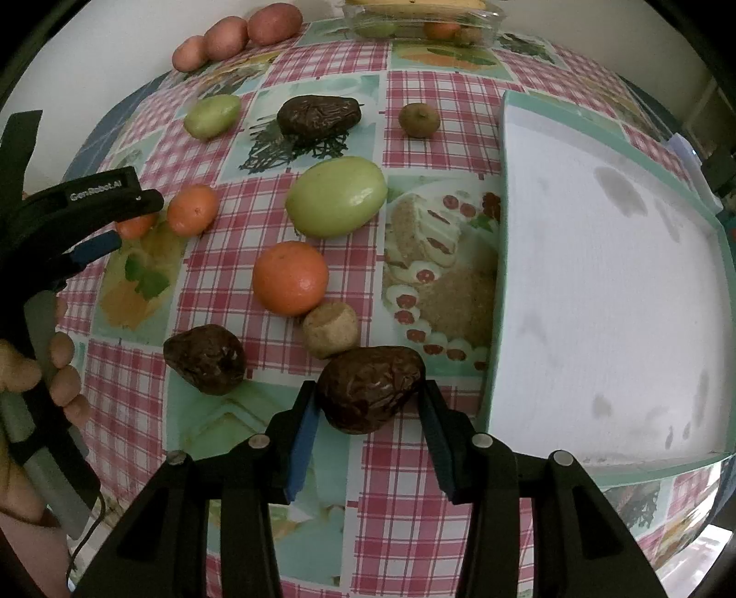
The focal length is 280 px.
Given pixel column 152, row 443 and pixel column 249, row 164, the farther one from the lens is pixel column 249, row 164.
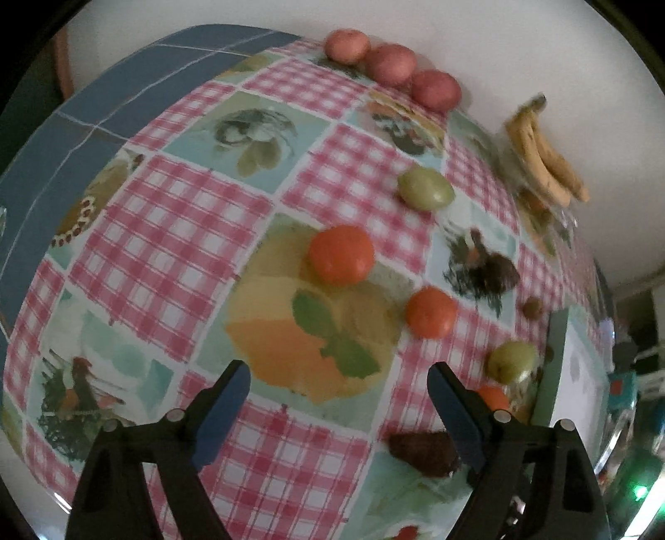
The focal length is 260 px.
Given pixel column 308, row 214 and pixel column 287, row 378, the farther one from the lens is pixel column 308, row 214.
